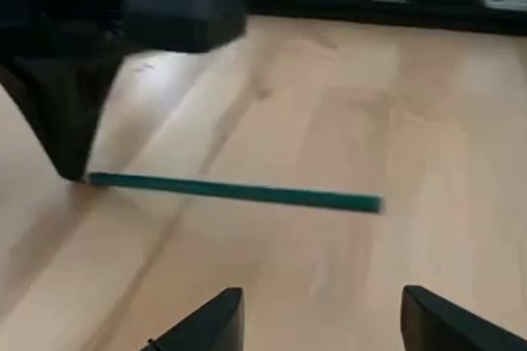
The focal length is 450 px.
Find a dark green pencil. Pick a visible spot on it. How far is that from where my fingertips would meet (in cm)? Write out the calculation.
Where the fingertips would meet: pixel (321, 305), depth ≈ 10.9 cm
Dark green pencil: pixel (346, 202), depth ≈ 22.9 cm
Forward = object depth − fingertip depth = 22.9 − 10.9 = 12.0 cm
Right of the fingertips ≈ 2.4 cm
Down from the fingertips ≈ -3.2 cm
Total distance = √(forward² + right² + down²) = √(12.0² + 2.4² + (-3.2)²) = 12.6 cm
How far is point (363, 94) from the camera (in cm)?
31.0
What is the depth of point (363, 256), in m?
0.203
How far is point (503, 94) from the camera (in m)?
0.308
